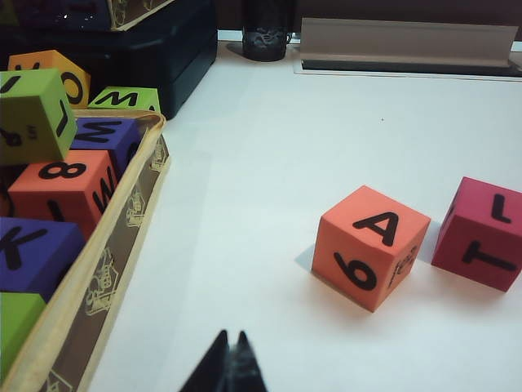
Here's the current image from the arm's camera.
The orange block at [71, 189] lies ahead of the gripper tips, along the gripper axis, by 0.147 metres.
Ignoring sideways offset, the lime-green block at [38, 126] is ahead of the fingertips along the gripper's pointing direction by 0.174 metres.
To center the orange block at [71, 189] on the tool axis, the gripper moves 0.119 metres to the left and 0.033 metres down.
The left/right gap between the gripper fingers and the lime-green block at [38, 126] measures 0.145 metres to the left.
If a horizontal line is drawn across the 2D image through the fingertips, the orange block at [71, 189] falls above it.
